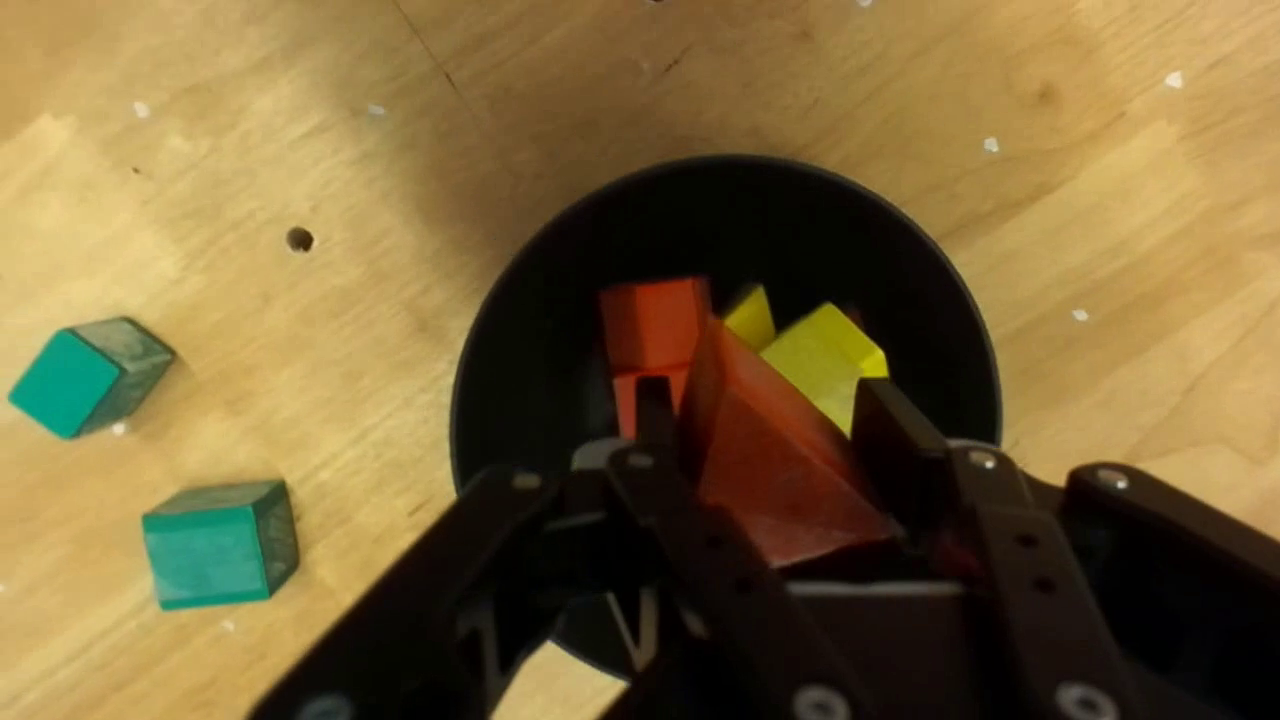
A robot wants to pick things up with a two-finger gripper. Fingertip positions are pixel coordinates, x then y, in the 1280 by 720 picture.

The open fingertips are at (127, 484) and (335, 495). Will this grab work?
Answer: Yes

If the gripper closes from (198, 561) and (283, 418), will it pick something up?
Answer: No

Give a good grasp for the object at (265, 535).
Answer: [[226, 456], [274, 606]]

